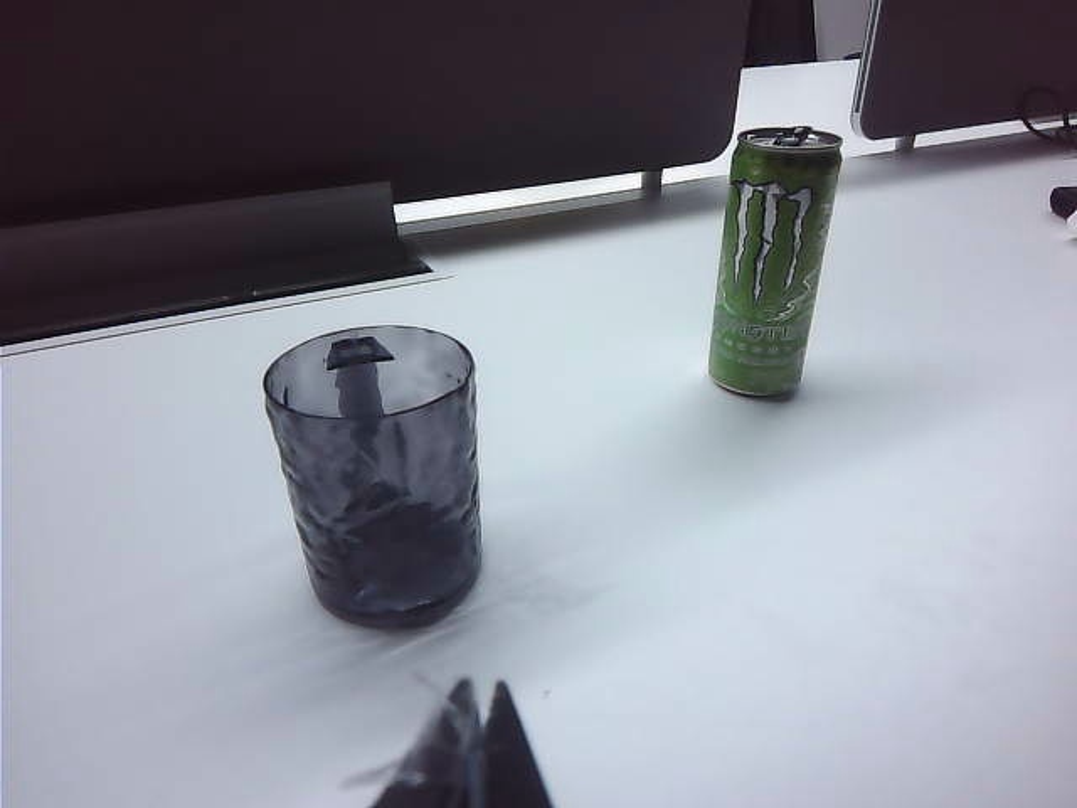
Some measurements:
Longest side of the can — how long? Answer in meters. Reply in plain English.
In the real world, the longest dimension of the can is about 0.148 m.

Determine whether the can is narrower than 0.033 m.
no

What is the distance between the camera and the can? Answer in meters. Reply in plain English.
The distance between the camera and the can comes out to 0.391 m.

